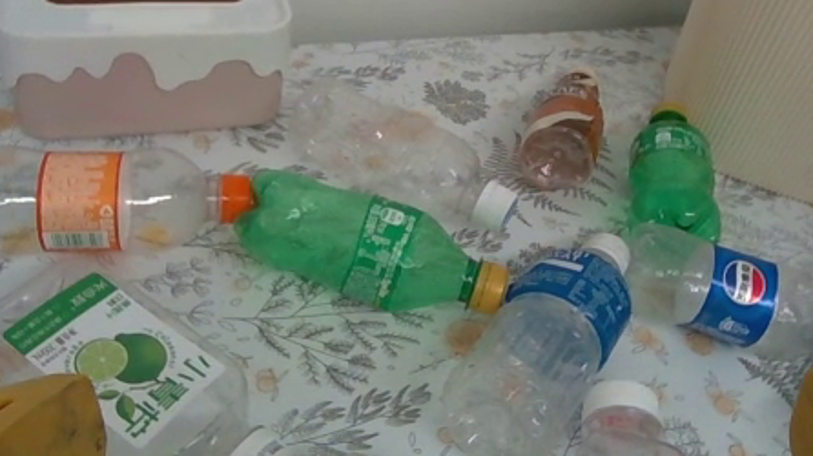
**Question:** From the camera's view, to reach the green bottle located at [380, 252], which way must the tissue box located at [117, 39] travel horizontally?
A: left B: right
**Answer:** B

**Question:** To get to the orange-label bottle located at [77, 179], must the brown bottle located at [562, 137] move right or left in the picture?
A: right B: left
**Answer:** B

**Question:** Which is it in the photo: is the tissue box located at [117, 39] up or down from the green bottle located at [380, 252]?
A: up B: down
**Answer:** A

